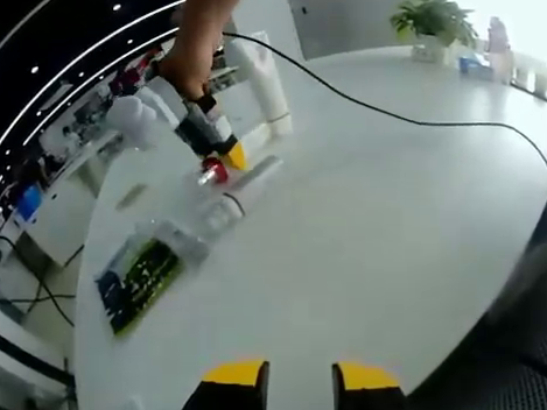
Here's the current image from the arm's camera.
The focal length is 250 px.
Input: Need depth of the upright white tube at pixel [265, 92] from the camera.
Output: I'd say 36.1 centimetres.
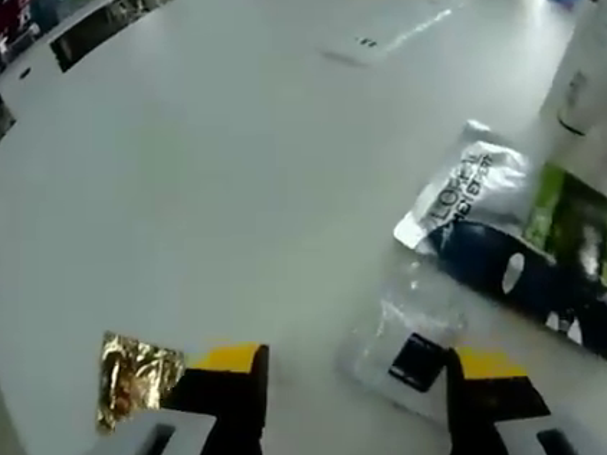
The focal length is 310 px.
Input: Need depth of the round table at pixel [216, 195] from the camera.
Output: I'd say 18.7 centimetres.
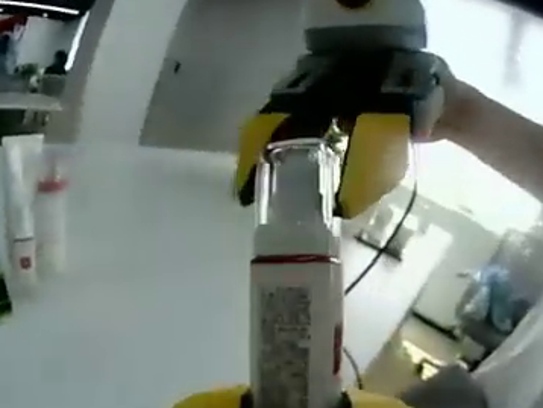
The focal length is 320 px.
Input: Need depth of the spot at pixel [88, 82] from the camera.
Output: I'd say 217.4 centimetres.
